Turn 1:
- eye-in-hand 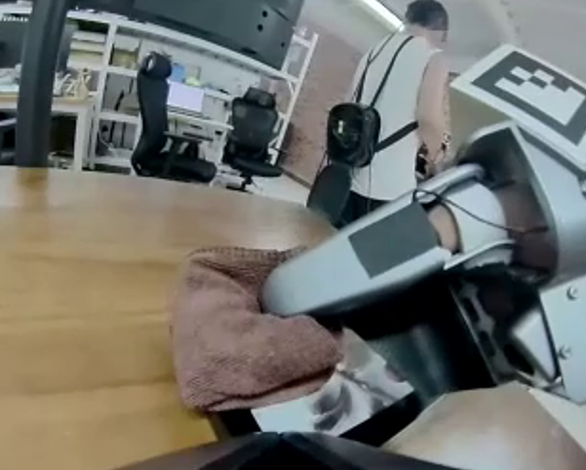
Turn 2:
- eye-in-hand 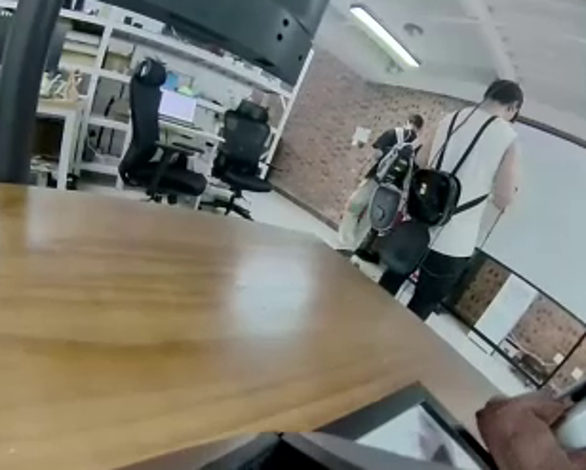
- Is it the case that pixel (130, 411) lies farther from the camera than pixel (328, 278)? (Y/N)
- N
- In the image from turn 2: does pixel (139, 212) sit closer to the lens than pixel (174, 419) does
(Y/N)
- N
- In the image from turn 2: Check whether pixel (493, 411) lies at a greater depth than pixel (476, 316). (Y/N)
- N
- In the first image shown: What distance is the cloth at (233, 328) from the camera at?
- 11.5 cm
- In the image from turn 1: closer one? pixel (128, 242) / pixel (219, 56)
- pixel (128, 242)
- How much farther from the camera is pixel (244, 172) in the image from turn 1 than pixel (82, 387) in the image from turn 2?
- 265.6 cm
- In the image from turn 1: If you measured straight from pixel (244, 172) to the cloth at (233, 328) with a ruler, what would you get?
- 275.3 cm
